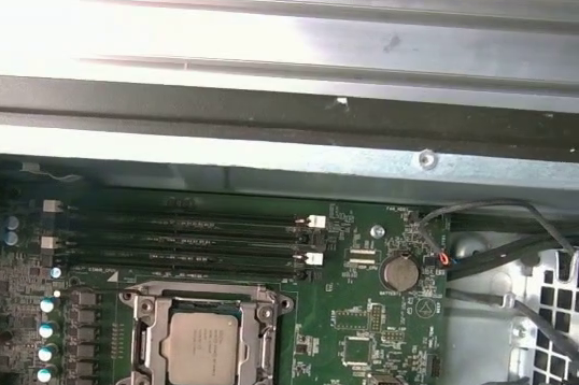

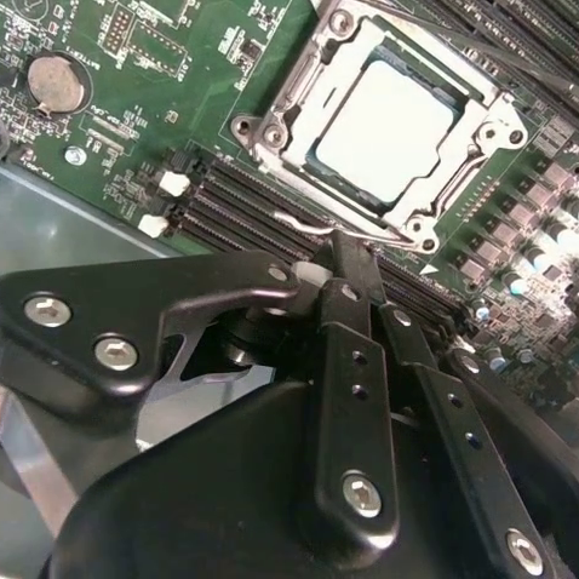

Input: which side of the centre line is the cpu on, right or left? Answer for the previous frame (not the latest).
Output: left
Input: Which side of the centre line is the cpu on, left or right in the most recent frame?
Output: right
